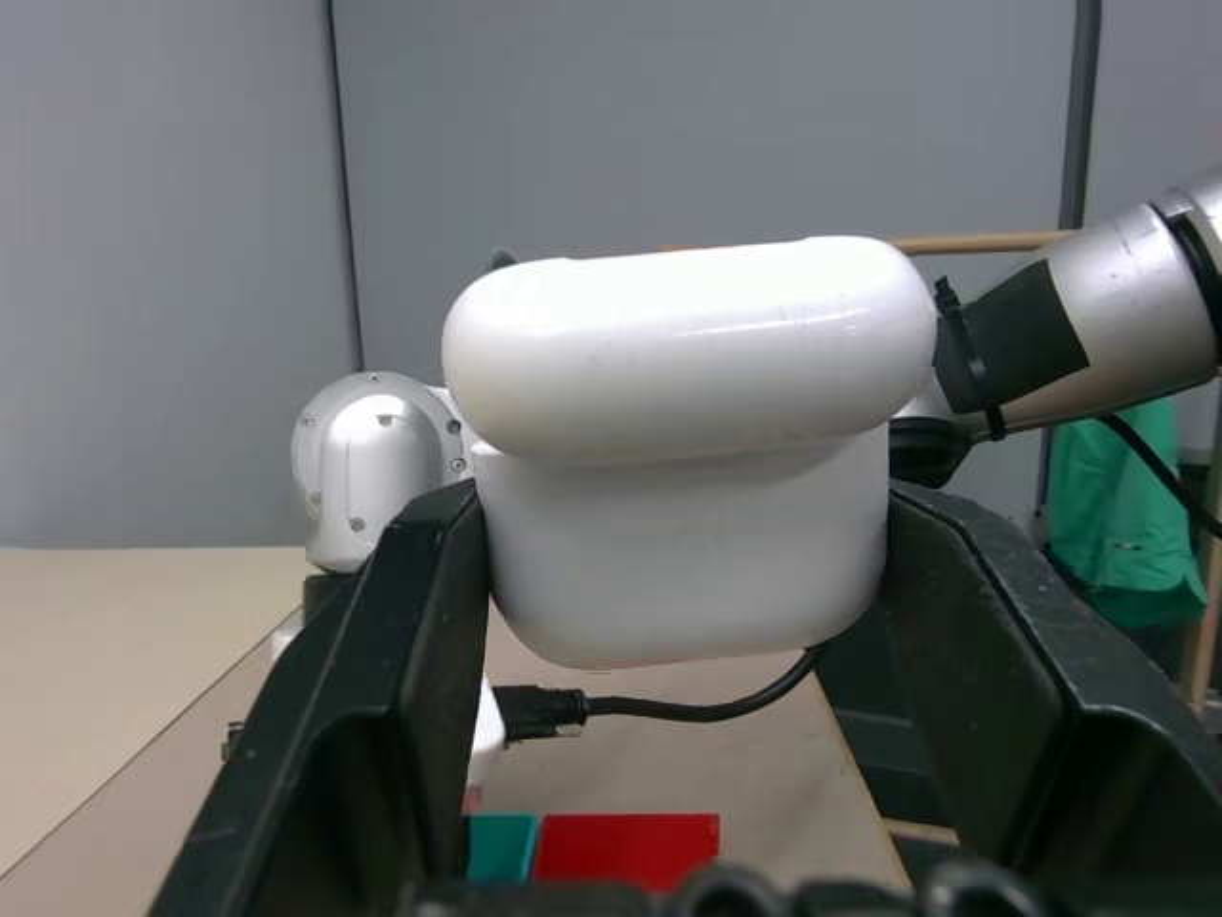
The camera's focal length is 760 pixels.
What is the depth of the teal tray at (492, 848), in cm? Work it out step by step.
True size ≈ 2.7 cm
Opposite edges: (468, 848), (535, 848)
Size in the image = 535 - 468 = 67 px
Distance from the camera = focal length · true size / size in the image = 760 · 2.7 / 67 = 30.6 cm
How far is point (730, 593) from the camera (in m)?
0.092
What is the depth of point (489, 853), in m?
0.294
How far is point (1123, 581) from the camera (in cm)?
94.1
